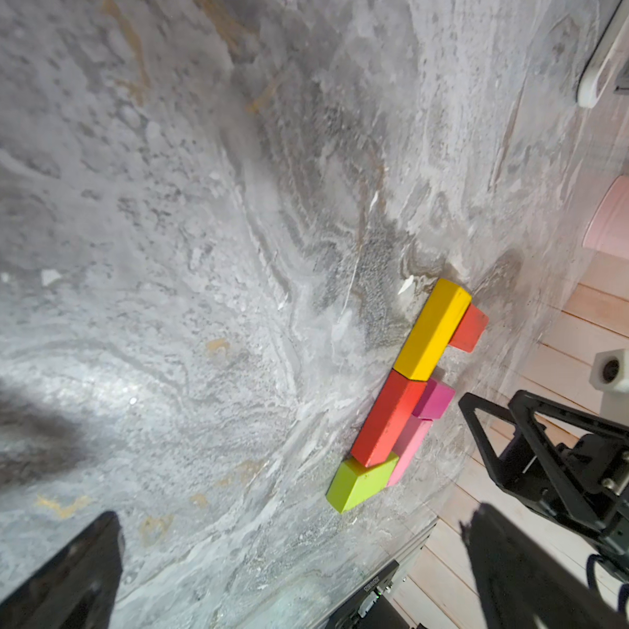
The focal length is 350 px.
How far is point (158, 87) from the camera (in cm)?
7.4
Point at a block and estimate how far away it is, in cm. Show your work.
Pixel: (401, 391)
Edges: (363, 466), (408, 379)
Apparent size = sqrt((408 - 363)^2 + (466 - 379)^2) = 98 px
Actual size: about 6.0 cm
Distance from the camera = focal length * actual size / apparent size = 350 * 6.0 / 98 = 21.4 cm
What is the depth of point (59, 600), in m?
0.066
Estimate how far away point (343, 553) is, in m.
0.337
